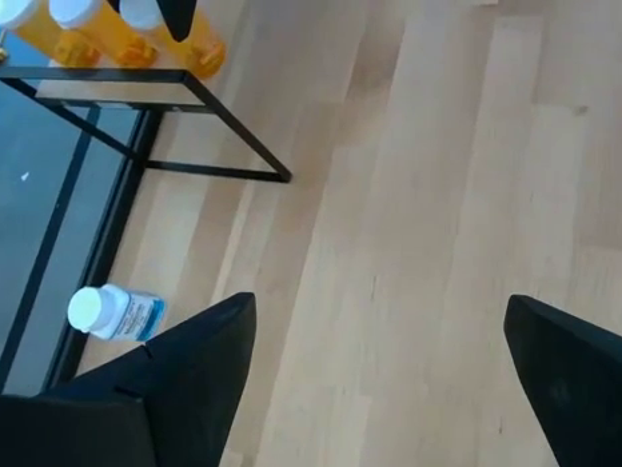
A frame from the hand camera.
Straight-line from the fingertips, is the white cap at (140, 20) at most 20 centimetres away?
no

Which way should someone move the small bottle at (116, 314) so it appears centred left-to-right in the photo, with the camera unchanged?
right

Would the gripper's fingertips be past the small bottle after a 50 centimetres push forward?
yes

